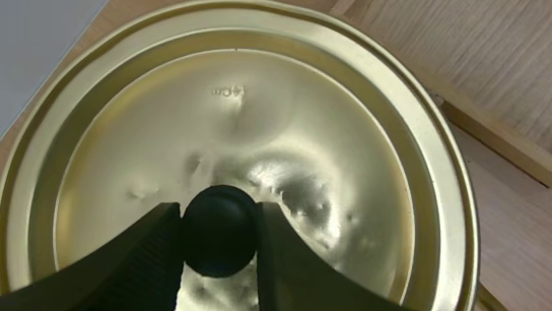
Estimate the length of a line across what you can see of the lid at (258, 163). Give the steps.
Physical span ≈ 17.0 cm
Edges: (22, 132), (471, 191)
Span in the image = √((471 − 22)² + (191 − 132)²) = 453 px
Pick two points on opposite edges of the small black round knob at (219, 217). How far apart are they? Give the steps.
Physical span ≈ 2.8 cm
Edges: (219, 186), (219, 276)
Span in the image = 276 − 186 = 90 px
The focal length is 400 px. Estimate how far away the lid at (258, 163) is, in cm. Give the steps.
Depth = focal length × physical span / span in the image = 400 × 17.0 / 453 = 15.0 cm
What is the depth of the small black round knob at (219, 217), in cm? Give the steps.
Depth = focal length × physical span / span in the image = 400 × 2.8 / 90 = 12.4 cm
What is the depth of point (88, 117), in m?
0.158
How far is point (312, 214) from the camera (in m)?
0.147
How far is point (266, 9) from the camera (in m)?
0.152
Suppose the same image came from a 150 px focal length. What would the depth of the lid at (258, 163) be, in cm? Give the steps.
Depth = focal length × physical span / span in the image = 150 × 17.0 / 453 = 5.6 cm
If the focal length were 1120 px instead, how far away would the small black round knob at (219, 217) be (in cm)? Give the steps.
Depth = focal length × physical span / span in the image = 1120 × 2.8 / 90 = 34.8 cm
